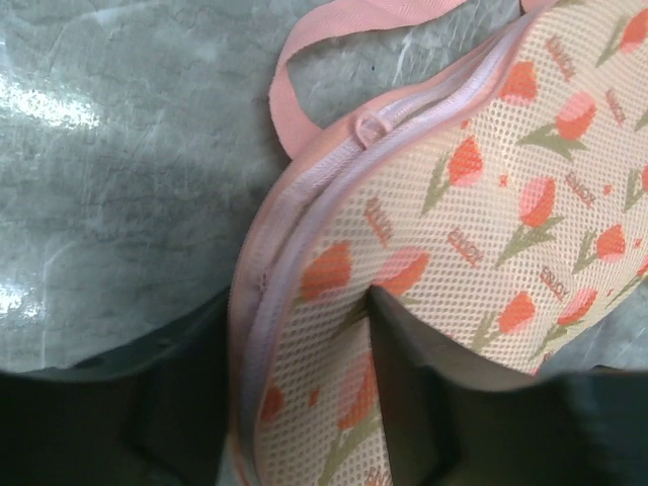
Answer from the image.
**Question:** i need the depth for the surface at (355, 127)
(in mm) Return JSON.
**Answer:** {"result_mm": 135}

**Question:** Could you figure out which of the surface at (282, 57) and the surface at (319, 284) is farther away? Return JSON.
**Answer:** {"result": "surface at (282, 57)"}

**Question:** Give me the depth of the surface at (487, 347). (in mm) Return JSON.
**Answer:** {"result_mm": 175}

